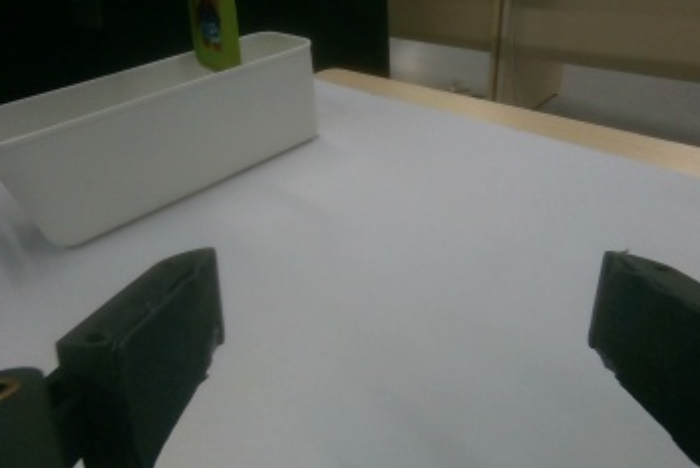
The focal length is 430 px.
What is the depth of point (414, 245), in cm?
30.5
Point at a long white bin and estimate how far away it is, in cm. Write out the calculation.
Position in the image: (106, 146)
Opposite edges: (4, 184), (312, 97)
Size in the image = √((312 - 4)² + (184 - 97)²) = 320 px
Real size ≈ 25.4 cm
Distance = focal length · real size / size in the image = 430 · 25.4 / 320 = 34.1 cm
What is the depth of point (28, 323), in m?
0.280
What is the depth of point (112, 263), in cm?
32.1
